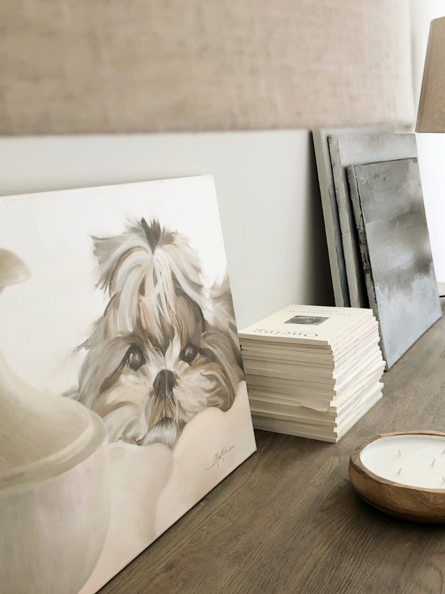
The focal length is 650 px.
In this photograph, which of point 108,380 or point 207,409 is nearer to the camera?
point 108,380

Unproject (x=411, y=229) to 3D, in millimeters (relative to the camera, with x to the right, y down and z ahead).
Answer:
(472, -169, 1646)

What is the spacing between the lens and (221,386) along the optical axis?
0.99 m

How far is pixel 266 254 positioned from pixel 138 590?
0.73 meters

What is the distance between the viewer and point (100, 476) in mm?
418

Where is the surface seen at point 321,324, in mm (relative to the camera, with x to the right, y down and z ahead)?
(179, 49, 1171)

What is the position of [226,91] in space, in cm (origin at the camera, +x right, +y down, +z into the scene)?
(0, -7, 22)

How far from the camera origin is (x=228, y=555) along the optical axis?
2.57ft

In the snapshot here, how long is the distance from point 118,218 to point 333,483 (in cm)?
48

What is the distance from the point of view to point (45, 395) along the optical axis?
45 cm

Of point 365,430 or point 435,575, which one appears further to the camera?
point 365,430

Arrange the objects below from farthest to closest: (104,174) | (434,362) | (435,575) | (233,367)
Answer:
(434,362)
(233,367)
(104,174)
(435,575)

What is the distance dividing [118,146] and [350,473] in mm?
543

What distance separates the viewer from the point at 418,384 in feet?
4.24

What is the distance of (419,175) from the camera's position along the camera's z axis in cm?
189

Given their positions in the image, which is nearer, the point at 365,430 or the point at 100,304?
the point at 100,304

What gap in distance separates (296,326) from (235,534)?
0.44m

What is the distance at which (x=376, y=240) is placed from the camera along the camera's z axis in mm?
1446

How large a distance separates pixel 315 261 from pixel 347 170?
8.4 inches

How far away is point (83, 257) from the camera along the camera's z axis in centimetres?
76

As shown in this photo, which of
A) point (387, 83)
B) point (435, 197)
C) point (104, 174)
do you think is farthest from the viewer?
point (435, 197)

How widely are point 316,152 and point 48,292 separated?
85cm

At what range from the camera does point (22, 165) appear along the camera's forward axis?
75 centimetres
